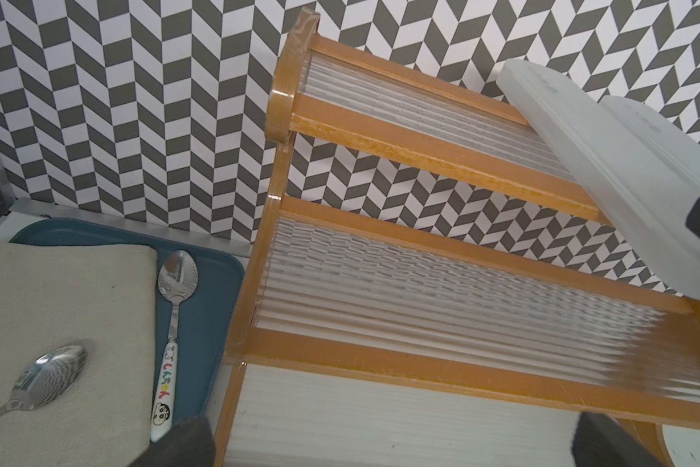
Input: How much reach is still needed along the approach axis to get level with the dark blue tray located at 209,279, in inches? Digits only.
Output: 12
Input: which way to nudge the arm for the dark blue tray located at 209,279, left or right
Output: left
